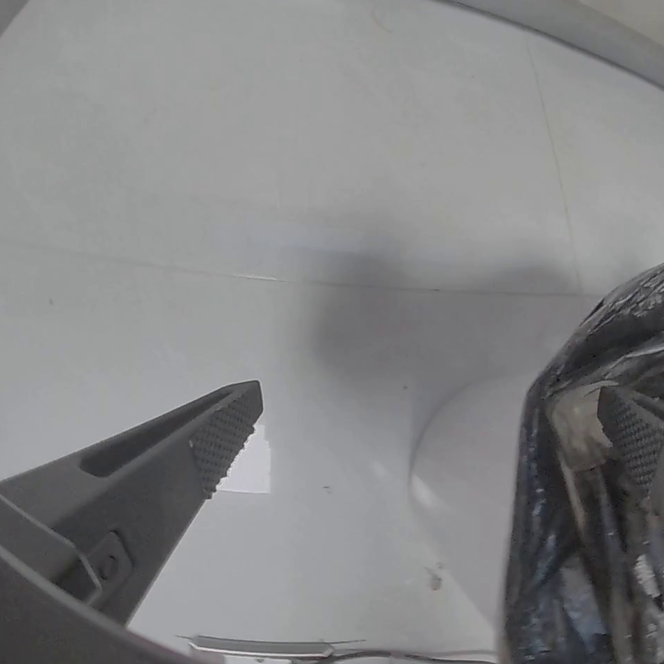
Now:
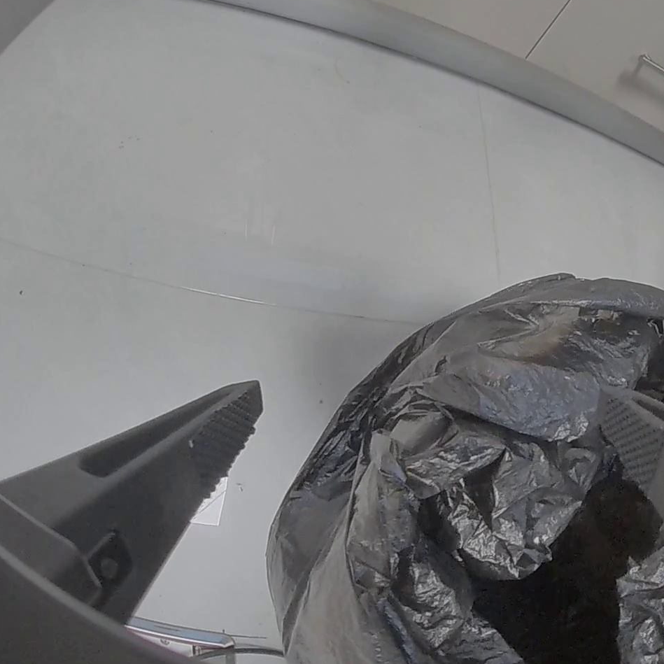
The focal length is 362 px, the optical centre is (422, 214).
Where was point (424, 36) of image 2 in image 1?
out of view
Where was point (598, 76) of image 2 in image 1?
[654, 19]
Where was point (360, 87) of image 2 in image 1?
[404, 36]
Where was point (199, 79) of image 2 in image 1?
[225, 39]
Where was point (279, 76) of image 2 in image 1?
[315, 29]
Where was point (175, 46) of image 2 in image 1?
[194, 6]
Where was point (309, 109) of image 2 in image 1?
[353, 63]
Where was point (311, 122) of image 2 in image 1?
[357, 78]
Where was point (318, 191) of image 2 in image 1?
[375, 153]
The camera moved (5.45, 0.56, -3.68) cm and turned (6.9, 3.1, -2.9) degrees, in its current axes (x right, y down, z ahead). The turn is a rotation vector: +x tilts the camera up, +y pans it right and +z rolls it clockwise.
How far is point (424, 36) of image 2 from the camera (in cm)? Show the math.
In image 1: out of view, so can't triangulate
Depth by eye ≈ 58.5 cm
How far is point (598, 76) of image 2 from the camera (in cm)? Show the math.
In image 1: (654, 19)
Lens distortion: too large to triangulate
Depth by eye ≈ 57.3 cm
